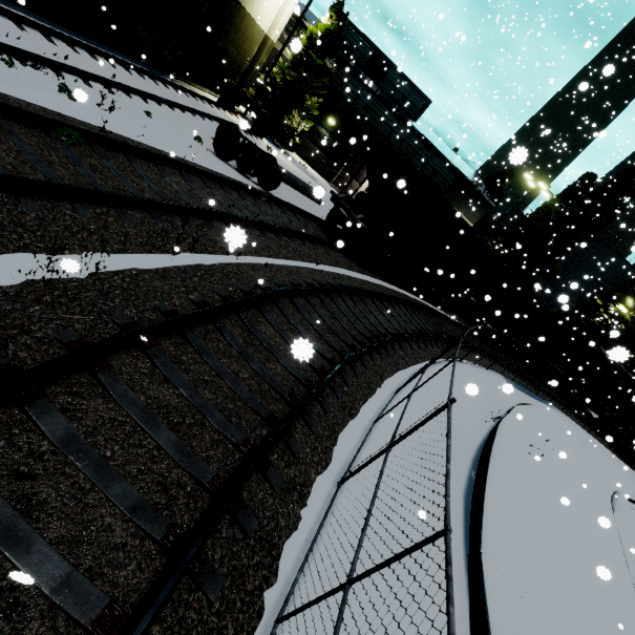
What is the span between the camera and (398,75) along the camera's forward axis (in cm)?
2876

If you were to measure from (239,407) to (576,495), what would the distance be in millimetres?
13378

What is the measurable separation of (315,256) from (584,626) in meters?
10.9

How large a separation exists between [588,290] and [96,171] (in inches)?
1807

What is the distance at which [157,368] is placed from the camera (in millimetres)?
4159

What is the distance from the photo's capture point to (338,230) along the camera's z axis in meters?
16.9

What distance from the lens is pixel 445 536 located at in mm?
2238

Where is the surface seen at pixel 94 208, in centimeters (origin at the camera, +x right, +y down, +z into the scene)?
(-367, -180, 556)

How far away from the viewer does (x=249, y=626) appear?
2986 mm

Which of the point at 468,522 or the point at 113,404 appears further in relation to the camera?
the point at 468,522

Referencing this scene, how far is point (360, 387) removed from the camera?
7327 mm

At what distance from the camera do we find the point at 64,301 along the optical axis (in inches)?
158

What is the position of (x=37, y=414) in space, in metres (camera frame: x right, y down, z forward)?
(-2.45, 0.84, 2.94)

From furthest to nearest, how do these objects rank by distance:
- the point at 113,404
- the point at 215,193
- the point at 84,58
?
the point at 84,58 > the point at 215,193 > the point at 113,404

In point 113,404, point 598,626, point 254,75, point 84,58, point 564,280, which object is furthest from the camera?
point 564,280

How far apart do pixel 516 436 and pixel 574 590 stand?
5.68 meters

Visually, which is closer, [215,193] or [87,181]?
[87,181]

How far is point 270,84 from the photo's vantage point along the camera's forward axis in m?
23.0

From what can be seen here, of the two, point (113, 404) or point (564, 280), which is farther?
point (564, 280)

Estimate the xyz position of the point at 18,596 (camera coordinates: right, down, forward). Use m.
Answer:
(-1.96, 1.83, 2.20)

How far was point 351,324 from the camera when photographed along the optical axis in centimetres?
943

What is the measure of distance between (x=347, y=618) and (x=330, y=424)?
2538 mm

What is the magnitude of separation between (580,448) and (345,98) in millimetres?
29455
